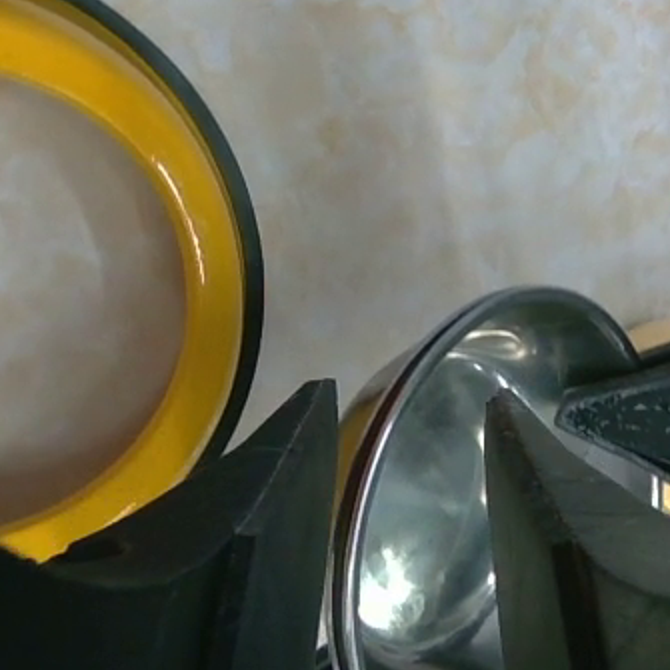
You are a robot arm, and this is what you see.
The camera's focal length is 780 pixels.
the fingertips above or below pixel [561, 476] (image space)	above
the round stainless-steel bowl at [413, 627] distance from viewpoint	23.8 cm
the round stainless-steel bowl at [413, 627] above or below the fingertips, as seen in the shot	below
